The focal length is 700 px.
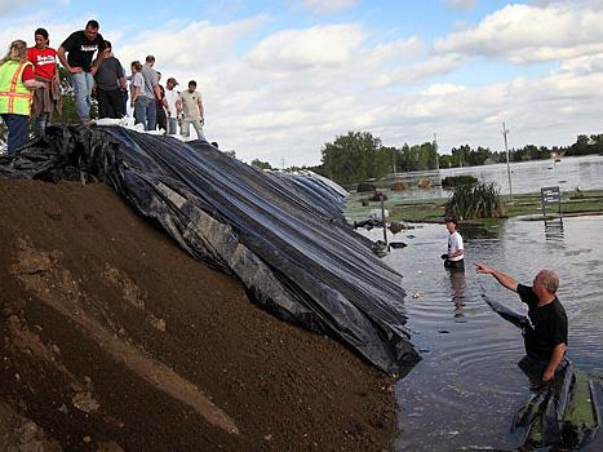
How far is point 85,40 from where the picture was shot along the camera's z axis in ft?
31.2

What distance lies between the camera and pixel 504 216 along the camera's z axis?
28098 mm

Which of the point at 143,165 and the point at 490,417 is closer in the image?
the point at 490,417

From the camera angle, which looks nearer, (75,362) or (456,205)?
(75,362)

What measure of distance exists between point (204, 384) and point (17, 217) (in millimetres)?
1973

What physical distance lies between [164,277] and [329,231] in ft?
20.2

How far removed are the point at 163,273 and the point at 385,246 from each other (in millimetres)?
12703

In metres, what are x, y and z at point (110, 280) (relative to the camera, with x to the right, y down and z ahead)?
(-1.54, 0.44, 5.64)

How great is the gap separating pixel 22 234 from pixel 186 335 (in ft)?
4.81

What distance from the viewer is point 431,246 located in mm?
19679

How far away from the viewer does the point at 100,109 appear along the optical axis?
10393mm

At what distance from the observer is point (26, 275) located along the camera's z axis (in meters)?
4.96

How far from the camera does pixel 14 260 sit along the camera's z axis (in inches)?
195

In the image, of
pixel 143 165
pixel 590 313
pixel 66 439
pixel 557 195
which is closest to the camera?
pixel 66 439

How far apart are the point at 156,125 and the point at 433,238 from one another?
422 inches

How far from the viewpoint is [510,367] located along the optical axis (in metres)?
7.79

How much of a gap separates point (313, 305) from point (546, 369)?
244cm

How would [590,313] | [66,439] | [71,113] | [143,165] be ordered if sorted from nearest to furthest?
[66,439] < [143,165] < [590,313] < [71,113]

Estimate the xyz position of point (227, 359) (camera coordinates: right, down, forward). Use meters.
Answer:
(-0.58, 1.06, 5.54)

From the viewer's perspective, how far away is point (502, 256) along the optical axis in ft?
54.8

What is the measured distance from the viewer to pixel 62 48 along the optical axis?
936 cm

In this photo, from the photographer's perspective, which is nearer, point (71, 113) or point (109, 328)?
point (109, 328)

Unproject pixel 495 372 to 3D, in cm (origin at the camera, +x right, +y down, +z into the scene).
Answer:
(213, 161, 766)
